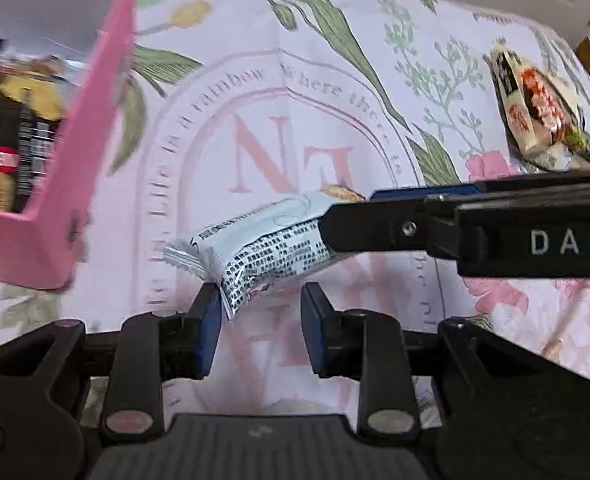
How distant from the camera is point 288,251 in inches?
6.29

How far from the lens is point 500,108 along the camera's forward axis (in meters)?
0.46

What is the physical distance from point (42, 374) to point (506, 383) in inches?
3.31

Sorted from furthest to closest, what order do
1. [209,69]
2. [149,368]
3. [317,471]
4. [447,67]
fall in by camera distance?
1. [447,67]
2. [209,69]
3. [149,368]
4. [317,471]

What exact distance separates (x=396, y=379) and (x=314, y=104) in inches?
13.19

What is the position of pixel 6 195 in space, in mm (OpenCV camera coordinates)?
(-161, -21, 212)

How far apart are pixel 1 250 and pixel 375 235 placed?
187 millimetres

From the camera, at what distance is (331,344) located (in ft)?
0.37

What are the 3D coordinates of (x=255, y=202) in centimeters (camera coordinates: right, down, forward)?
(-2.9, -2.7, 32.9)

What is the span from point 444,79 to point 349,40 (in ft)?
0.38

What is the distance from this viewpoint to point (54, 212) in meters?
0.20

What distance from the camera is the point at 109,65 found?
0.25m

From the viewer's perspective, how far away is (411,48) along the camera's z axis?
460 millimetres

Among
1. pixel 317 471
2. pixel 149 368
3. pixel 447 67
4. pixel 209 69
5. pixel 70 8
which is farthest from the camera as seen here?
pixel 447 67

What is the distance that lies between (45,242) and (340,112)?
0.911ft

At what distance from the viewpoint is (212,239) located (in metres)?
0.16

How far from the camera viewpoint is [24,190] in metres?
0.22

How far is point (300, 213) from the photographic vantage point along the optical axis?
167 mm

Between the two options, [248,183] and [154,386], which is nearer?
[154,386]

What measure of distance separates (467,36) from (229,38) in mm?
325

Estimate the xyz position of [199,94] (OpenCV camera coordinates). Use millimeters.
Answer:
(-80, -122, 356)

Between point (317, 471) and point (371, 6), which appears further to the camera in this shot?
point (371, 6)

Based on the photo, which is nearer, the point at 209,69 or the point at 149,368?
the point at 149,368
